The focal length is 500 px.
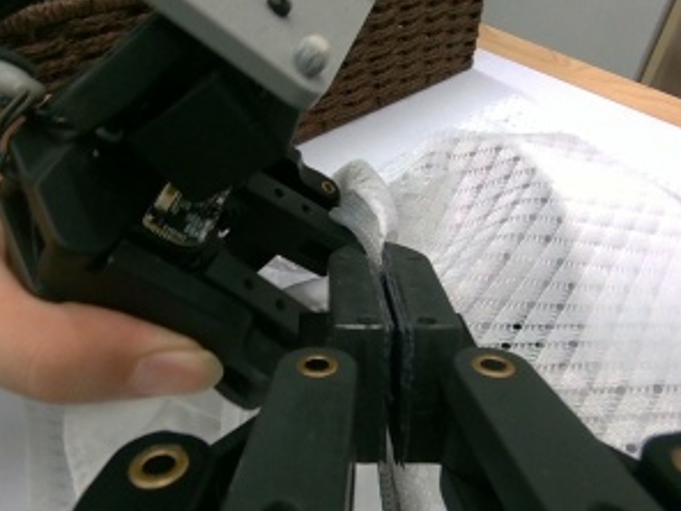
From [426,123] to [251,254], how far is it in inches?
9.04

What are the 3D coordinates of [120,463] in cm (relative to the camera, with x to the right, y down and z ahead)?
(-3.0, 2.9, 6.8)

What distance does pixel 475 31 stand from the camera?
39.0cm

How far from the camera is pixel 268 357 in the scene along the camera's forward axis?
106 mm

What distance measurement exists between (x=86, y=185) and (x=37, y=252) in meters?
0.01

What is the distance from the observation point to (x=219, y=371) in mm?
100

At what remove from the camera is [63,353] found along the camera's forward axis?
0.09 metres

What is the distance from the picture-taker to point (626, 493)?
0.06m

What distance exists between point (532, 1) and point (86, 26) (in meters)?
1.38

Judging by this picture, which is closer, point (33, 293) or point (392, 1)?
point (33, 293)

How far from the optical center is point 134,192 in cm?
9.0

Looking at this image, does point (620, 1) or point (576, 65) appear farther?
point (620, 1)

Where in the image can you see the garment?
[592, 277]

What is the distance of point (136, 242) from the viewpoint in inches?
3.53

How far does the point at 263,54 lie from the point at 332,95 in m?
0.28

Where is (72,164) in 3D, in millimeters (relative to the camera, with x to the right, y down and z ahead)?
(-46, -16, 85)

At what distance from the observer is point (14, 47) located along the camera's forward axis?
205mm

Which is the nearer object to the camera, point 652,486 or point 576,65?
point 652,486
